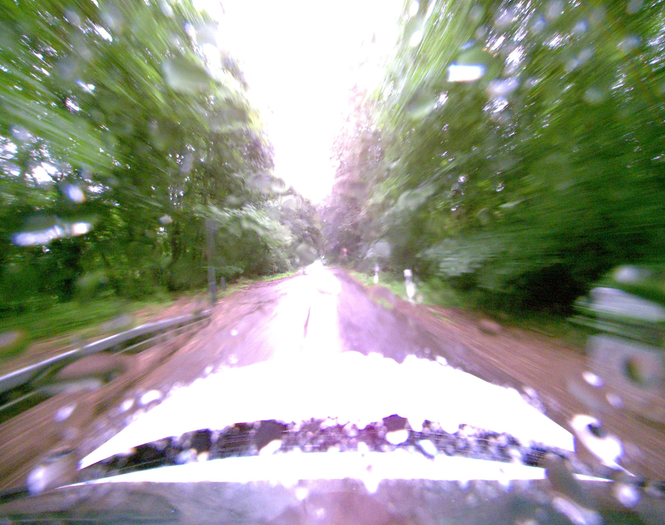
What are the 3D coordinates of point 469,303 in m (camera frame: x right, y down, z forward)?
(4.14, 1.24, 7.74)

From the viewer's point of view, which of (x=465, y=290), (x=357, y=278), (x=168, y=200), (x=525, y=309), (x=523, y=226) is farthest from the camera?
(x=357, y=278)

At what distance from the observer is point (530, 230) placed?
505 centimetres

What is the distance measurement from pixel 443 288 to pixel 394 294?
2.14m

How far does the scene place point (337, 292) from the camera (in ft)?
41.3

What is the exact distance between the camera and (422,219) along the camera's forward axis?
17242mm

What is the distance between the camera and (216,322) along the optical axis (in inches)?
267

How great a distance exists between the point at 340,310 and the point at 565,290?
21.7 ft

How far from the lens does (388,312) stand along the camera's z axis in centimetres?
748

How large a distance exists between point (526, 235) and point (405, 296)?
490 cm

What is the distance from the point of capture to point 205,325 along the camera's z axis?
6468mm

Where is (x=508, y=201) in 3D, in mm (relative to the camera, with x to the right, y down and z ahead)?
(4934, -1685, 7167)

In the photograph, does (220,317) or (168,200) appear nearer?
(220,317)

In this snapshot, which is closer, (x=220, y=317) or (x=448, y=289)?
(x=220, y=317)

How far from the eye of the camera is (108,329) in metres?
5.91

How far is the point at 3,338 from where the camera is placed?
17.3 feet

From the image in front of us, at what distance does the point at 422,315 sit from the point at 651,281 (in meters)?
4.37

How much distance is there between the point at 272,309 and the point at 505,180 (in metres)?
7.40

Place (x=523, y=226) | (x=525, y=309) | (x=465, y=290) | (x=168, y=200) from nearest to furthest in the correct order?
(x=523, y=226) → (x=525, y=309) → (x=465, y=290) → (x=168, y=200)

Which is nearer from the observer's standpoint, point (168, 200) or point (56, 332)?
point (56, 332)

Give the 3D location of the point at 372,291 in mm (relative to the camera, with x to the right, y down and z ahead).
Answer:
(1969, 1426, 12706)

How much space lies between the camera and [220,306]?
31.3ft

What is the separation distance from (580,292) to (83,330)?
39.8 feet
